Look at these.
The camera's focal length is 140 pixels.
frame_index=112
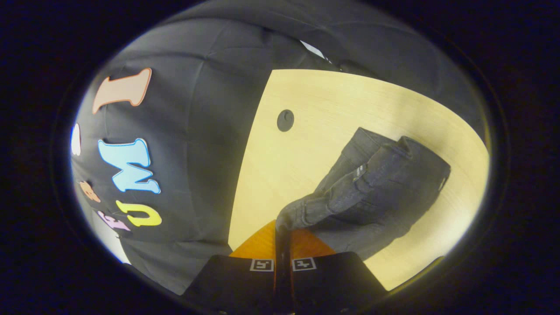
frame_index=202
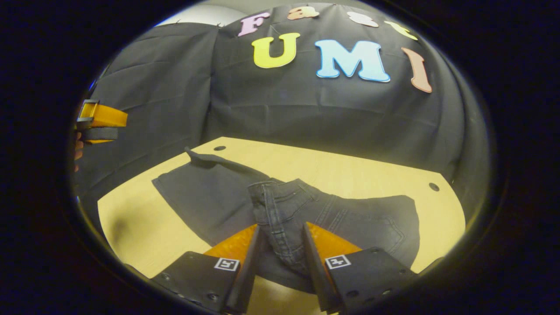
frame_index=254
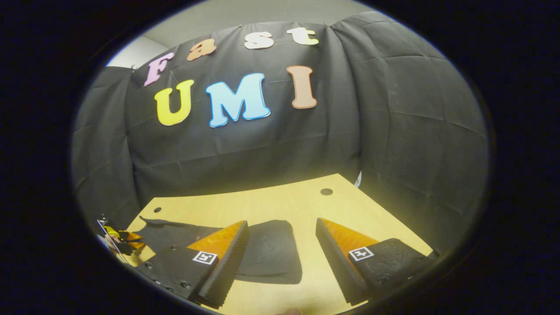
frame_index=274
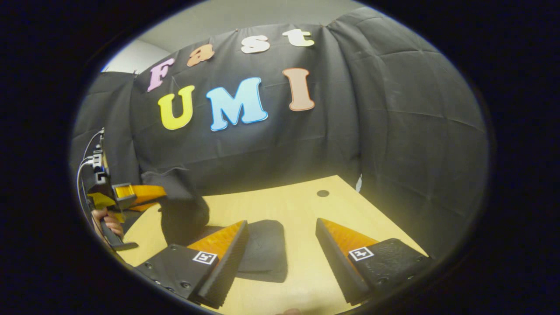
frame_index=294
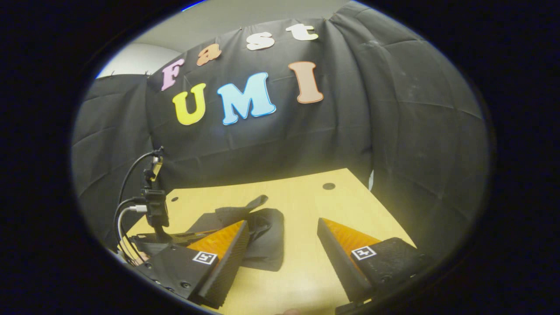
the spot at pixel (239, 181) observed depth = 82.7 centimeters.
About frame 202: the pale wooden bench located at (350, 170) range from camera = 35.8 centimeters.
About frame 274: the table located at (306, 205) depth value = 47.5 centimeters.
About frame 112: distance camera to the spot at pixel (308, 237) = 10.4 centimeters.
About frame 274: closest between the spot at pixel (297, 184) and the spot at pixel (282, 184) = The spot at pixel (297, 184).
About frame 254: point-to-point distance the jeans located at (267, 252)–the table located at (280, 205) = 23.4 centimeters.
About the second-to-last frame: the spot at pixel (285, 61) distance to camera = 60.5 centimeters.
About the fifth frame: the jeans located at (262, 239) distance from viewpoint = 29.5 centimeters.
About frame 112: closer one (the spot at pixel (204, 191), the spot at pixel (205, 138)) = The spot at pixel (205, 138).
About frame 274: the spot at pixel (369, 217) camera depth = 34.2 centimeters.
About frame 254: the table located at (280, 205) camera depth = 48.6 centimeters.
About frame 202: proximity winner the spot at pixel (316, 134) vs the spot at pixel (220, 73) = The spot at pixel (316, 134).
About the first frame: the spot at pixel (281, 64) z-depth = 42.7 centimeters.
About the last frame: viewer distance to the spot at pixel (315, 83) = 63.3 centimeters.
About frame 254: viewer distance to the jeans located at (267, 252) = 26.1 centimeters.
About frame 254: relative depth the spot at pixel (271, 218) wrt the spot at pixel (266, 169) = -32.1 centimeters.
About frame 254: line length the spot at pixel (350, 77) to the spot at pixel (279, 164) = 73.5 centimeters.
